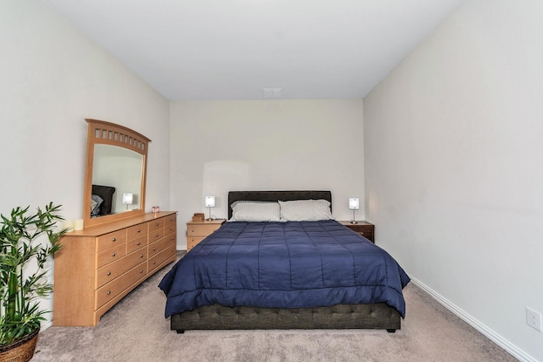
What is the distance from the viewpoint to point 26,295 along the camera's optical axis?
1.96m

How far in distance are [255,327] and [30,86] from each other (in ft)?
8.74

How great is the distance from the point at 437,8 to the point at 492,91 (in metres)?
0.93

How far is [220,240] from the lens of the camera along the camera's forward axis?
102 inches

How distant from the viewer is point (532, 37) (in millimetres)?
1612

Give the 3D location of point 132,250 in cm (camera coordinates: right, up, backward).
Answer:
(-149, -75, -272)

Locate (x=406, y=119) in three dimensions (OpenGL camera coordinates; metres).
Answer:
(1.66, 0.76, -3.09)

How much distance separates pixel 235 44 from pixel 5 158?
2244mm

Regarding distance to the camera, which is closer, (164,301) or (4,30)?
(4,30)

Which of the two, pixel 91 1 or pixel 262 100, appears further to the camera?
pixel 262 100

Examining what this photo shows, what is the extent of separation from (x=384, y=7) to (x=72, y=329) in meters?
3.83

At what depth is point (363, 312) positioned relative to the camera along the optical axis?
204cm

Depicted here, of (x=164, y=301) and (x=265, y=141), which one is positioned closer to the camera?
(x=164, y=301)

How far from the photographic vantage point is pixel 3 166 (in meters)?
1.83

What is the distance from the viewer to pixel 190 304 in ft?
6.44

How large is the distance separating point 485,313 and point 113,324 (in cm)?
307

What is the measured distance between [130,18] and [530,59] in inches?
125

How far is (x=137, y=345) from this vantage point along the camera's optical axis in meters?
1.90

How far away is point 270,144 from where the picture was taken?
4.54 meters

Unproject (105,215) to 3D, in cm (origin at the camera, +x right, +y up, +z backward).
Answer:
(-184, -39, -279)

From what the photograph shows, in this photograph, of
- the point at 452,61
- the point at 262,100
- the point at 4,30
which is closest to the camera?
the point at 4,30

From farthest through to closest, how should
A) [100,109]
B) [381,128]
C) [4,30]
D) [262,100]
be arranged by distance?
[262,100]
[381,128]
[100,109]
[4,30]

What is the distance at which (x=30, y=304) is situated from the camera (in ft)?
6.70
